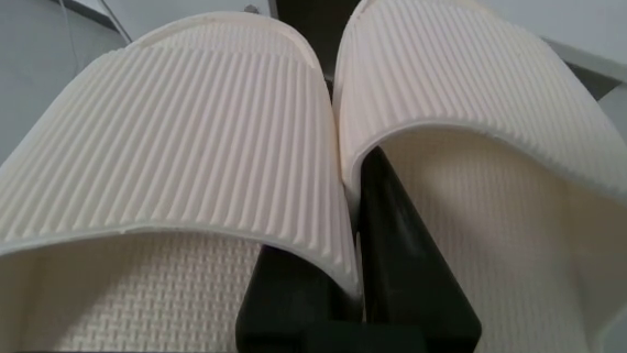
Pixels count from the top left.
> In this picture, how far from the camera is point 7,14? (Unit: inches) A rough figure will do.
Maybe 58 inches.
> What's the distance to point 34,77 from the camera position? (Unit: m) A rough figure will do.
Approximately 1.36 metres.
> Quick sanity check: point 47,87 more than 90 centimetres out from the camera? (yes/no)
yes
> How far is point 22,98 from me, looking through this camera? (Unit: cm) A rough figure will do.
It's roughly 134 centimetres from the lens.
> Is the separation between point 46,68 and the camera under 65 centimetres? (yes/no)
no
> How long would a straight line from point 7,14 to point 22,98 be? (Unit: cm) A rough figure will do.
I'd say 44 centimetres.
